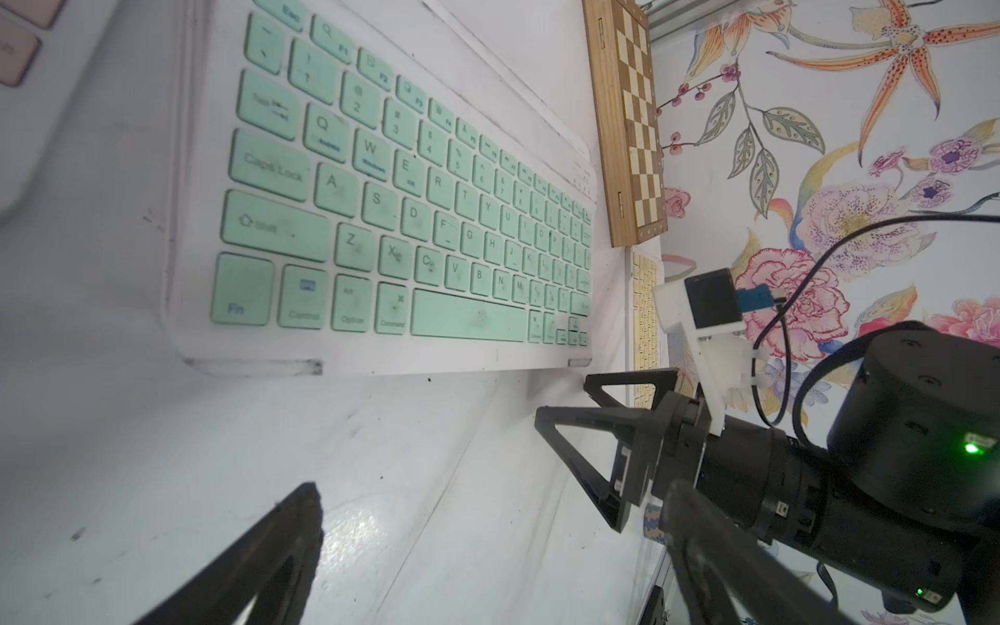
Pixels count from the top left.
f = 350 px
Calculate the tool-frame translation, excluding approach, that aligns the gripper with the mint keypad at (x=378, y=216). A rough figure will do. 0.05 m left, 0.05 m up
Compute the depth of the mint keypad at (x=378, y=216) in camera coordinates. A rough figure will do. 0.14 m
